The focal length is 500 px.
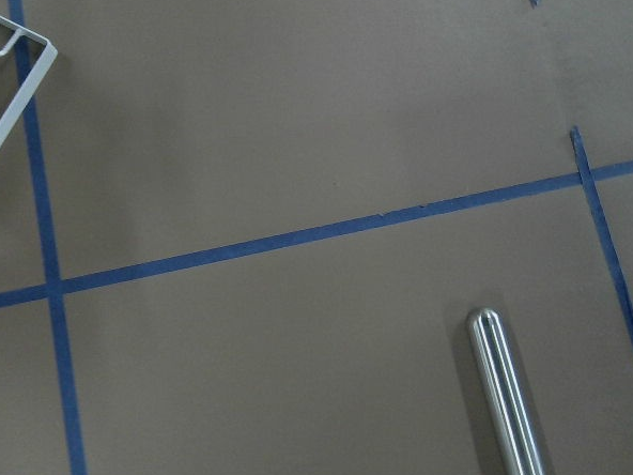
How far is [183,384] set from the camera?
328mm

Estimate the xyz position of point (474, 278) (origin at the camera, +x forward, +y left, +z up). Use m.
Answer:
(0.356, -0.113, -0.029)

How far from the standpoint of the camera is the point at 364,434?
33.4 centimetres

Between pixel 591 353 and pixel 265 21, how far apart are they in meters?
0.341

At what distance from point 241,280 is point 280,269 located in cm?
2.8

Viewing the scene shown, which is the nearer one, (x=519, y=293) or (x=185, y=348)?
(x=185, y=348)

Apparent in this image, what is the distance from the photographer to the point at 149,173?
1.139 ft

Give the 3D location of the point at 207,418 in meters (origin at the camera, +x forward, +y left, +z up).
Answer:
(0.327, 0.071, -0.119)

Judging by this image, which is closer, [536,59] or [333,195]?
[333,195]

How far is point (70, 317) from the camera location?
32.9 cm

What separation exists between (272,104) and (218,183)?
0.071 metres

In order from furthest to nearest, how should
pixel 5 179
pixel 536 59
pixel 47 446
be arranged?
pixel 536 59
pixel 5 179
pixel 47 446

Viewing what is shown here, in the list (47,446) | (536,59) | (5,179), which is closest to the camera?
(47,446)

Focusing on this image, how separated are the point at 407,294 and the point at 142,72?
0.814ft

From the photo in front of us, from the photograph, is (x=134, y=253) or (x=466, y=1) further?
(x=466, y=1)

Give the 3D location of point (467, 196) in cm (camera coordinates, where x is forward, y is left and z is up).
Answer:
(36.6, -11.1, 3.0)

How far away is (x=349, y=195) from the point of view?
35.8 cm

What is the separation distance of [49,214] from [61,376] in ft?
0.356

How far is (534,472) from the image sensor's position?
34.6 centimetres

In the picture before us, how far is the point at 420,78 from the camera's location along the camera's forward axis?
37.8 cm

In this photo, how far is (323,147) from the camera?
1.187ft

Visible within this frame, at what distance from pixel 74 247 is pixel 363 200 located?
0.201m

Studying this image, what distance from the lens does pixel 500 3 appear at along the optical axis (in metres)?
0.398
